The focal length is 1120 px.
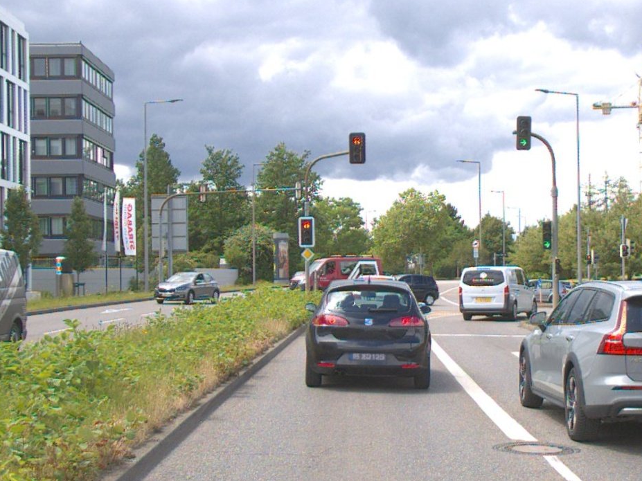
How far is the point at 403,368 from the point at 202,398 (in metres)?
2.91

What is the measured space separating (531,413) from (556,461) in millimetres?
3452

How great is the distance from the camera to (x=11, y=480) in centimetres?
604

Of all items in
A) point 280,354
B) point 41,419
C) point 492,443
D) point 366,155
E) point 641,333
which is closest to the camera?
point 41,419

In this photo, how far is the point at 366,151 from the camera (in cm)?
4355

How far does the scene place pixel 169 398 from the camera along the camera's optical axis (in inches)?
436

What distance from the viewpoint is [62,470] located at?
21.8 feet

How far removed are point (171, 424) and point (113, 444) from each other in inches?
88.0

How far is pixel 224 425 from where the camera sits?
1130 centimetres

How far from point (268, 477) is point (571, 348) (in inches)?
151

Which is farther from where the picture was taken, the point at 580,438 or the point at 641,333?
the point at 580,438

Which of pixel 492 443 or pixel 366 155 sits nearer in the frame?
pixel 492 443

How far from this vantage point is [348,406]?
43.0 feet

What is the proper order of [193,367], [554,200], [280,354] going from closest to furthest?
[193,367] → [280,354] → [554,200]

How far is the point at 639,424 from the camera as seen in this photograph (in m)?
9.59

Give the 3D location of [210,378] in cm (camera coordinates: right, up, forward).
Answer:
(-131, -157, 1335)

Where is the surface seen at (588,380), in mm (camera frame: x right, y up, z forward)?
(2466, -1233, 10193)

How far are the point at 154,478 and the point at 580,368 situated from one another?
13.8 ft

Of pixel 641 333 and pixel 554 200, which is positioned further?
pixel 554 200

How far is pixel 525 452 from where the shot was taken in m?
9.69

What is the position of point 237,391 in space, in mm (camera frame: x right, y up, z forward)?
(-1072, -1867, 14553)

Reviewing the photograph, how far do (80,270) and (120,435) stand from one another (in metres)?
66.5

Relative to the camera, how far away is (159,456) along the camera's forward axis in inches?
355
